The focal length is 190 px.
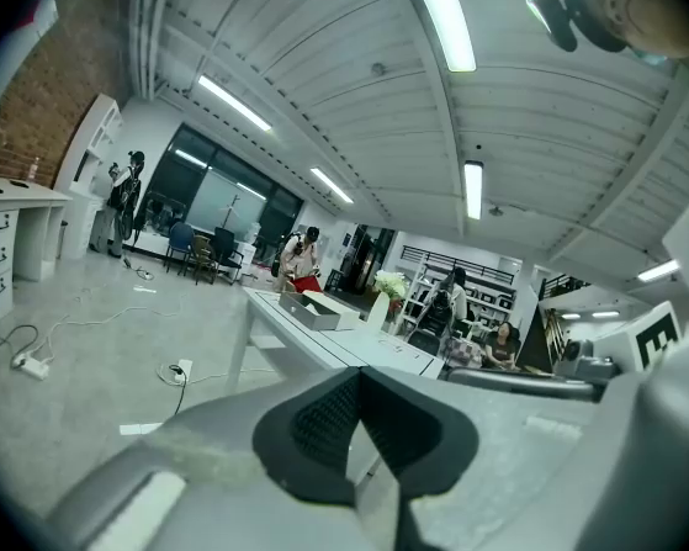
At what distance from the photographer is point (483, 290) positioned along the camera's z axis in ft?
8.827

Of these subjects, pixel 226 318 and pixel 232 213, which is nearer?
pixel 226 318

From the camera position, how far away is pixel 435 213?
10.824 feet

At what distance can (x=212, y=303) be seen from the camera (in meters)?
2.119

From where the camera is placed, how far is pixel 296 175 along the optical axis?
13.401 ft

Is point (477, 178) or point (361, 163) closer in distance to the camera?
point (477, 178)

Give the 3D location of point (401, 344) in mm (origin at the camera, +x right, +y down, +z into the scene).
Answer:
(259, 319, 806)

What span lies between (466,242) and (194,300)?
15.075ft

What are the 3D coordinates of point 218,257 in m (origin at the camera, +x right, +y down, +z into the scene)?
(-2.245, -0.323, 2.976)

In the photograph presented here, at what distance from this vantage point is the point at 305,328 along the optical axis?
1.916 feet

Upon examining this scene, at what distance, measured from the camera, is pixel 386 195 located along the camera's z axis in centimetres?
347.8

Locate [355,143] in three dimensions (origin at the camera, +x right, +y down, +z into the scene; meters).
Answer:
(0.147, -1.913, 2.349)

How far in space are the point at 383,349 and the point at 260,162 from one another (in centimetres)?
432.7

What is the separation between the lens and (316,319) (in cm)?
58.5

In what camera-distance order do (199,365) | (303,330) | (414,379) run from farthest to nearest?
(199,365) → (303,330) → (414,379)

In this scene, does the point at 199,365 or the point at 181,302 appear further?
the point at 181,302

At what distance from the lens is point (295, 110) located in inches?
77.48

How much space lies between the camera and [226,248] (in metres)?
3.151

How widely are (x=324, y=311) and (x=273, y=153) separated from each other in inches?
159.84

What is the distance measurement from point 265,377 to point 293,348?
1077mm

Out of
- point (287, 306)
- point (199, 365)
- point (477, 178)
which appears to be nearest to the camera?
point (287, 306)

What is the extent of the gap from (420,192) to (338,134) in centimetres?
163.1

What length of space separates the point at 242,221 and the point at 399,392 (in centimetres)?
445.5
